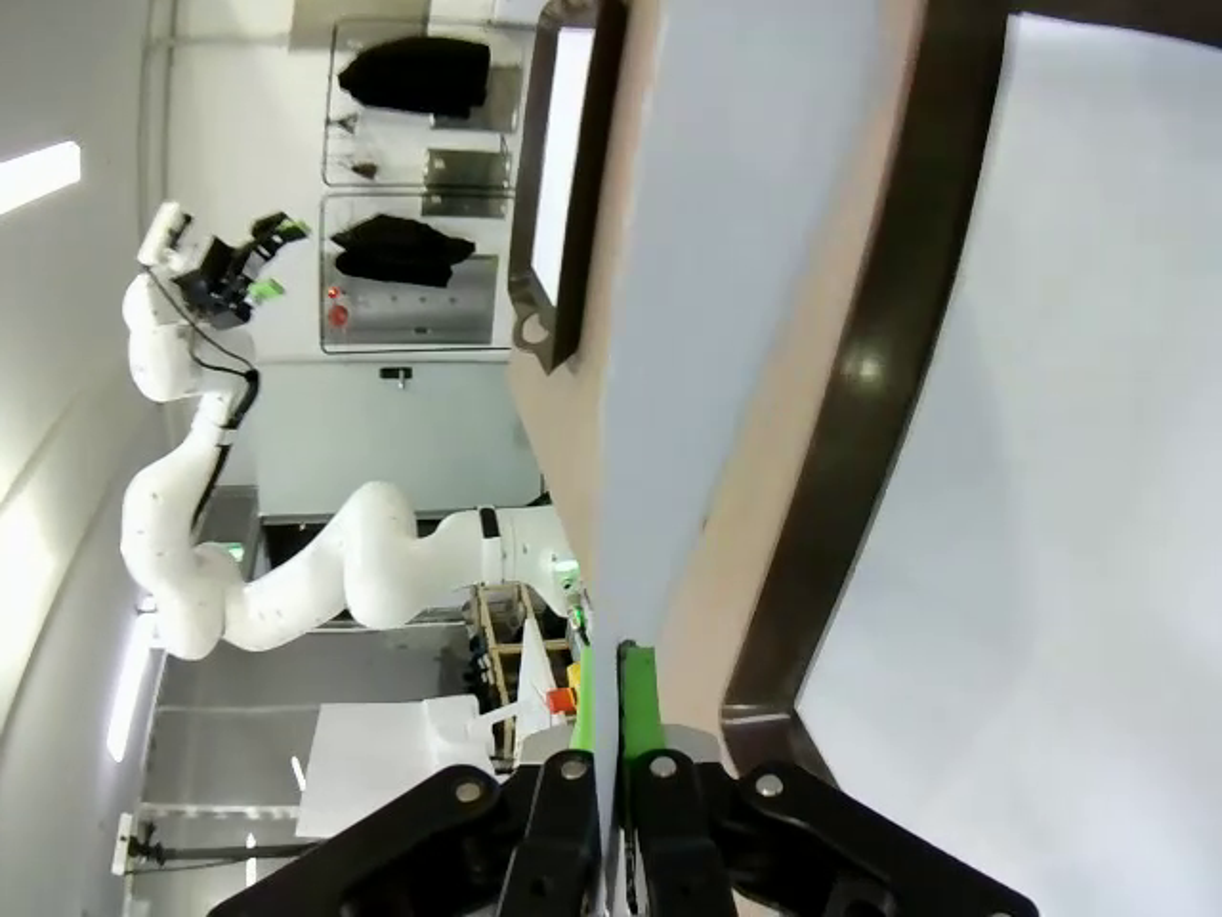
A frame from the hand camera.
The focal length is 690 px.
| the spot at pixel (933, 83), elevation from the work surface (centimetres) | 3 |
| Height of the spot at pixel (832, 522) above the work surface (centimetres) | 2 |
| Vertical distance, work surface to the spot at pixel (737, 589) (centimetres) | 0 |
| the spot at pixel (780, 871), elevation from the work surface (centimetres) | 14 |
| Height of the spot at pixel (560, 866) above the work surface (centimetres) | 17 |
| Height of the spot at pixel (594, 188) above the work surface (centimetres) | 0 |
